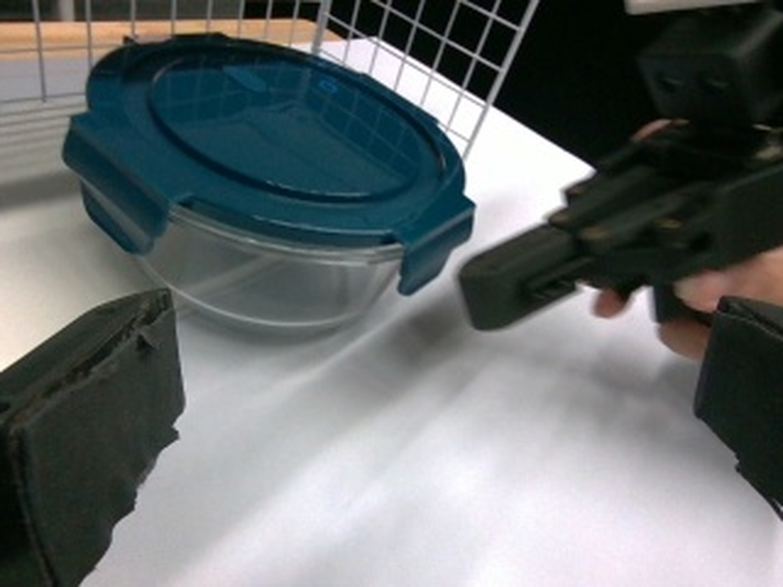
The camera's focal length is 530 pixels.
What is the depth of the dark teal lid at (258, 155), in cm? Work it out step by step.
Actual size ≈ 14.4 cm
Edge pixels: (72, 128), (464, 186)
Apparent size = √((464 − 72)² + (186 − 128)²) = 396 px
Distance = focal length × actual size / apparent size = 530 × 14.4 / 396 = 19.3 cm
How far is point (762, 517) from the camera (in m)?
0.25
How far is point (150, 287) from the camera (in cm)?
21.8
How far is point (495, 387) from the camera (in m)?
0.26
